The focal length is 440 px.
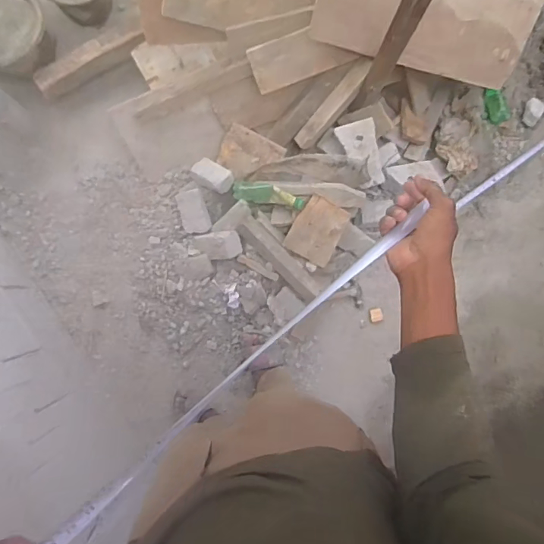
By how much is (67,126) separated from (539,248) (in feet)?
5.465

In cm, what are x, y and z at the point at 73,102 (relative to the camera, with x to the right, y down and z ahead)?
(-62.7, -53.6, 142.3)

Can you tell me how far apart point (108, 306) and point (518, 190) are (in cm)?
147.2

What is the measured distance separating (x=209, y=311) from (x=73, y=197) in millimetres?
585

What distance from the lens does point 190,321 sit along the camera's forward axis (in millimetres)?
1411

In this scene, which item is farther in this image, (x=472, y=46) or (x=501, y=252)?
(x=501, y=252)

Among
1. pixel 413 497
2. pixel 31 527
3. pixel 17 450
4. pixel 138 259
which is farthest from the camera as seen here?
pixel 138 259

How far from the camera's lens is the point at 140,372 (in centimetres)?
144.7

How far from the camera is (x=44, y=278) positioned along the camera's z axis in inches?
55.32

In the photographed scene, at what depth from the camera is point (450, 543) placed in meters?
0.332

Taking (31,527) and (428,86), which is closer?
(31,527)

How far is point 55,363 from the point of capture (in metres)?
1.180

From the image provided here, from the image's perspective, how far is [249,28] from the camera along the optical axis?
119.8 cm

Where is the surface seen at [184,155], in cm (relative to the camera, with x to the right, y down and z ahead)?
(-28.3, -37.6, 144.2)

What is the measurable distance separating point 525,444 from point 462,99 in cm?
123.6

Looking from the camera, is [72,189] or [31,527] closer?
[31,527]

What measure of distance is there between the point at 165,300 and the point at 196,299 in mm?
121

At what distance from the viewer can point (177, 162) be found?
1.445 m

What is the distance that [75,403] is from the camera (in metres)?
1.174

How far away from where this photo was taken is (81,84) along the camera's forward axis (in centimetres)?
140.5

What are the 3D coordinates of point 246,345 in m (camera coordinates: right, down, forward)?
(-0.084, 0.242, 1.436)

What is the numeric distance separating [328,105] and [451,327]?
103.4cm

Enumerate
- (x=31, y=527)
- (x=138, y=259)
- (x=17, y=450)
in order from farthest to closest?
(x=138, y=259), (x=17, y=450), (x=31, y=527)
